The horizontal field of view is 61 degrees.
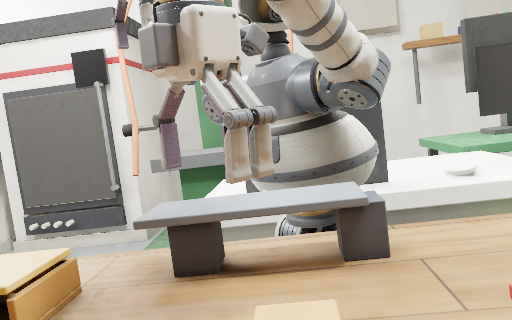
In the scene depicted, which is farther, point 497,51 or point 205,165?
point 205,165

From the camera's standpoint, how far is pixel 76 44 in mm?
4006

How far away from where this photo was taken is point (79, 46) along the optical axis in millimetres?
4005

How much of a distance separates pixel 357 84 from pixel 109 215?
371.3 cm

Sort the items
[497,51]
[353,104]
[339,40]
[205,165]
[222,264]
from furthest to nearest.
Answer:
[205,165]
[497,51]
[353,104]
[339,40]
[222,264]

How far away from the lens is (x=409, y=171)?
5.507 ft

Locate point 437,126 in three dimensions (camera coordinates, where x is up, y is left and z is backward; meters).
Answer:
(0.390, -2.113, -5.055)

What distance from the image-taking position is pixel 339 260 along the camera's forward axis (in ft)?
1.572

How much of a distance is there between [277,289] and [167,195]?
4674 mm

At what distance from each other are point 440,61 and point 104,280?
5178 millimetres

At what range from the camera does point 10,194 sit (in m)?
4.213

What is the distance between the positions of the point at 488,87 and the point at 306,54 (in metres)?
3.038

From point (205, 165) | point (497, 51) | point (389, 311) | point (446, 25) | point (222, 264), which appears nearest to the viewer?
point (389, 311)

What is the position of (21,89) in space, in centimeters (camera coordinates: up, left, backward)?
(66.4, 221.0, -409.3)

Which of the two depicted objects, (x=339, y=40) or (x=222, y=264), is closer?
(x=222, y=264)

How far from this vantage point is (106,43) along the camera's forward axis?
3.982 meters

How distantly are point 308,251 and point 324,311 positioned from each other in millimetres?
277

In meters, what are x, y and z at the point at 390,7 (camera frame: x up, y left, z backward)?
(1.698, -1.498, -4.836)

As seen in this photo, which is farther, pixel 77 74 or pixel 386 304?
pixel 77 74

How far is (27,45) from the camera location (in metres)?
4.044

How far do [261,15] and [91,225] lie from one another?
3679 millimetres

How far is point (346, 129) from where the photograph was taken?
93.1 cm

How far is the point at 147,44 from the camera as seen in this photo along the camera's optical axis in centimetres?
36.9
